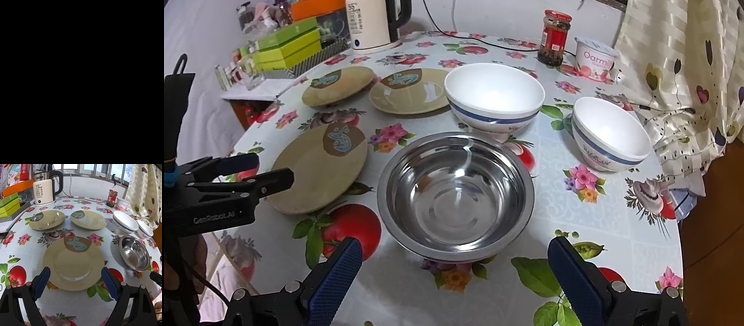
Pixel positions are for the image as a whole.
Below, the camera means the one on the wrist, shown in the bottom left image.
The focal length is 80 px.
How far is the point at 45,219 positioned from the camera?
0.28m

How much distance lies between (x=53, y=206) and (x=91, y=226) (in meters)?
0.28

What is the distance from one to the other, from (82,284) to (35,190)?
52.8cm

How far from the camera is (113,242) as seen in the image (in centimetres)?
24.7

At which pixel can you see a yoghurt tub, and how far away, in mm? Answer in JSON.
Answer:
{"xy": [123, 203], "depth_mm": 465}

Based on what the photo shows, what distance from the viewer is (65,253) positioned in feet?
0.64

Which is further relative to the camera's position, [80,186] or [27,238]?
[80,186]

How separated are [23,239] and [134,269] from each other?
1.149 ft

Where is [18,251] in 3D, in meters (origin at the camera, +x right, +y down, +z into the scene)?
(-0.195, 0.019, 0.180)

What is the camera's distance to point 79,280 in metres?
0.15

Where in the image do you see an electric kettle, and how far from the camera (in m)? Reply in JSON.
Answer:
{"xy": [45, 190], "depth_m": 0.334}

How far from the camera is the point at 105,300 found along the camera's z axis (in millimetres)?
131

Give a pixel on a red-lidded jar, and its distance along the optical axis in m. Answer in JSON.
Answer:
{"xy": [111, 198], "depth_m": 0.450}

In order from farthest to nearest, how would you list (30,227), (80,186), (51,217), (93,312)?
(80,186)
(51,217)
(30,227)
(93,312)

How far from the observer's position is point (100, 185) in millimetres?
533

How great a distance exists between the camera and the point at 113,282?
0.07m

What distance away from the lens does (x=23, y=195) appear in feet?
1.28

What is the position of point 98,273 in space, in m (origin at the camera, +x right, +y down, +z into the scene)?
(0.041, 0.063, 0.163)

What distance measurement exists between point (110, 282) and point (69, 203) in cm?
49.5

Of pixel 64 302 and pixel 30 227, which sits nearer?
pixel 64 302
